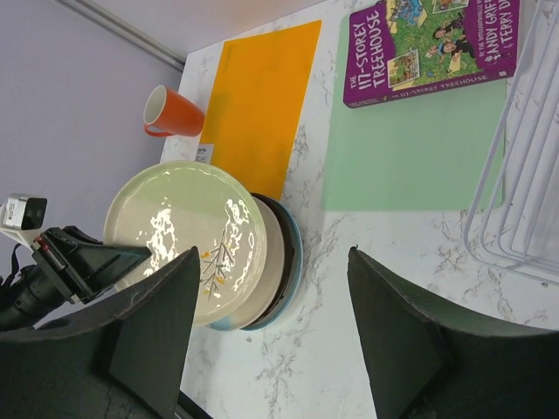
### Compared with the orange mug, which side edge of the frame is the purple book farther from, left or right?
Left.

### Should I tell a person facing the camera to turn to their left from the orange mug to find the purple book?
Yes.

### Suppose a depth sensor's output is colored so far things are bright and near things are dark. Which of the orange mug or the purple book shows up brighter?
The orange mug.

